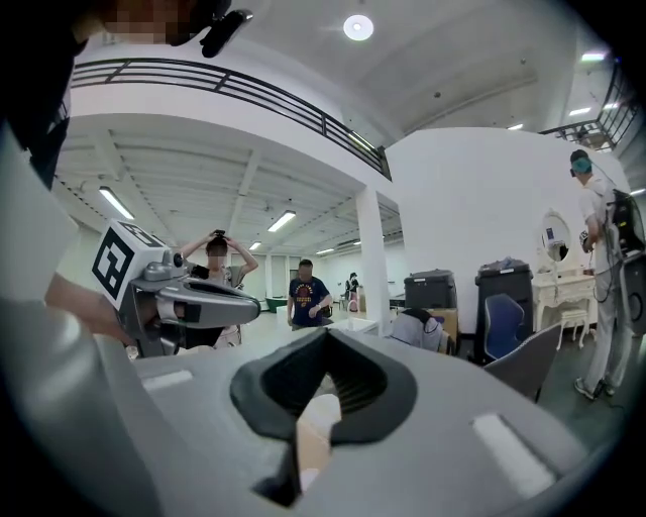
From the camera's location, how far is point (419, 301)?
1513 millimetres

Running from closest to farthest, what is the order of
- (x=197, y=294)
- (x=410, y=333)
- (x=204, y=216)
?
(x=197, y=294) < (x=410, y=333) < (x=204, y=216)

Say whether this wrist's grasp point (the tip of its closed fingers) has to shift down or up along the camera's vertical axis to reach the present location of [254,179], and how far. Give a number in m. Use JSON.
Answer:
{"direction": "up", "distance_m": 1.131}

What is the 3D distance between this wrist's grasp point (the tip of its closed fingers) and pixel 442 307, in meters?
1.798

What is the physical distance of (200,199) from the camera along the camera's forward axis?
2134mm

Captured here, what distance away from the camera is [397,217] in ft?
12.551

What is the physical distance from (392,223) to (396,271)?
172.6 cm

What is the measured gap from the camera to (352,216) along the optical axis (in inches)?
142.40

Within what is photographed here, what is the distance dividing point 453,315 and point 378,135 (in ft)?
18.288

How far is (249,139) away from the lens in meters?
1.128

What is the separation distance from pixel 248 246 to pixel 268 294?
6.231 ft

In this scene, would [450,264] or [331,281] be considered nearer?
[450,264]

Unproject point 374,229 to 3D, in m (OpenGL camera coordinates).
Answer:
(0.623, 0.316, -1.892)

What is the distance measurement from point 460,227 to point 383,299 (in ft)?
4.868

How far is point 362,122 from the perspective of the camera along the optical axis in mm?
3788

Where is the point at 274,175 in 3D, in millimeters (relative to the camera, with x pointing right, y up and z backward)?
(-740, 1109, -1923)

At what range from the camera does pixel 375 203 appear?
200.9 centimetres

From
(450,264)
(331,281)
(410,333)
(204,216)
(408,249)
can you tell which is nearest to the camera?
(410,333)

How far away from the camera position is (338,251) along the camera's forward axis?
18.314 feet

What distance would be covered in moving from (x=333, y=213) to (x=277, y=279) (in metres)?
3.774

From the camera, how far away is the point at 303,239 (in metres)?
4.978

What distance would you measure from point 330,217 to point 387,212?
145.9 centimetres

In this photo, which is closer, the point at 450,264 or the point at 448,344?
the point at 448,344

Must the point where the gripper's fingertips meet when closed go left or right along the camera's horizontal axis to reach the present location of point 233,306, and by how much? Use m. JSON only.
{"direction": "left", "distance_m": 0.079}

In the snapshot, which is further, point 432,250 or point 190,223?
point 190,223

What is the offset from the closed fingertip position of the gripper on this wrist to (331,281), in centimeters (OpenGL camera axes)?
(19.1, -98.3, -560.7)

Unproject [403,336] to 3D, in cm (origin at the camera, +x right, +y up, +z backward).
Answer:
(60.6, -65.6, -103.9)
